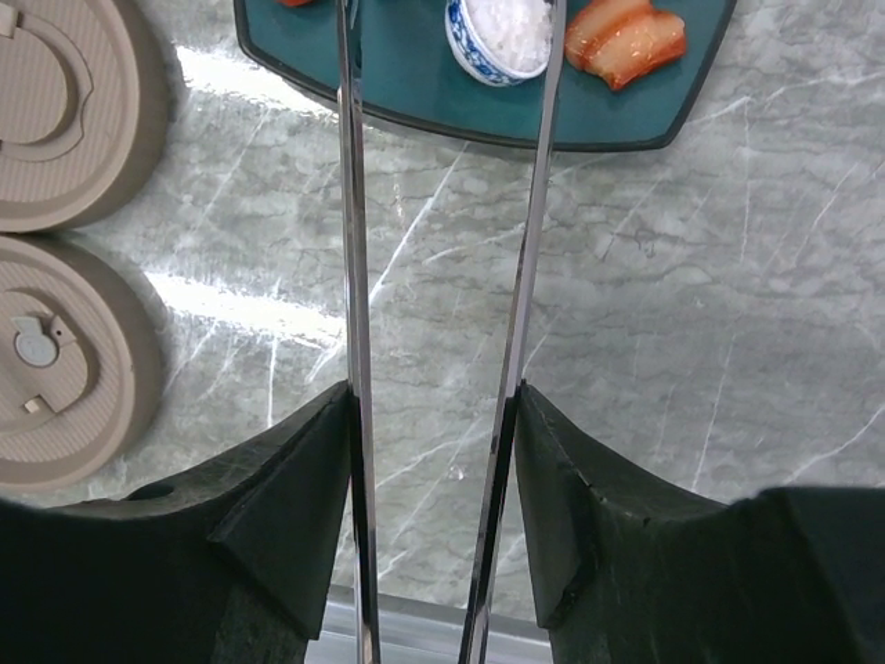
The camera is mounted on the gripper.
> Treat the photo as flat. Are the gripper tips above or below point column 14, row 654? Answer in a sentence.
The gripper tips appear above point column 14, row 654 in the photo.
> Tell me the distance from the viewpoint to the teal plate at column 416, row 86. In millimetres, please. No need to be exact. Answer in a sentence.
The camera is 205 mm from the teal plate.
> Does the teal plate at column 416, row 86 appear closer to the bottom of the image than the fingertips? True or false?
False.
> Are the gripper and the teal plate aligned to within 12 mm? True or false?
False.
